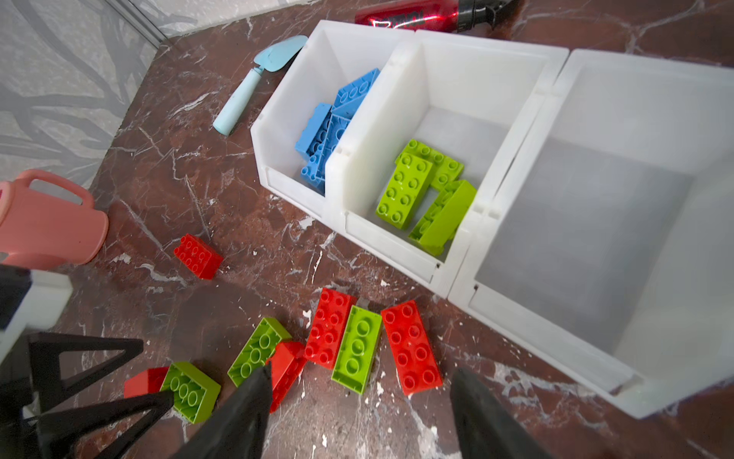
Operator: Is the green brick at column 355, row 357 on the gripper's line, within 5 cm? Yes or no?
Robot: No.
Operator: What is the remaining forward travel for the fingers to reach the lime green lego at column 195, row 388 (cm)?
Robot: About 11.8 cm.
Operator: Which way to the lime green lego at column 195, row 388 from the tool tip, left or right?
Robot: Left.
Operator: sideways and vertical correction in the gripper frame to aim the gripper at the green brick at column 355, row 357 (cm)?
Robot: Right by 0.1 cm and down by 11.6 cm.
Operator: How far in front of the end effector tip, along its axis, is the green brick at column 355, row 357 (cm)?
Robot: About 10.1 cm.
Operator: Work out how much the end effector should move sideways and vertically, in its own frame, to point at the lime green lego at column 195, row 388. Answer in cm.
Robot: Left by 17.3 cm and down by 17.9 cm.
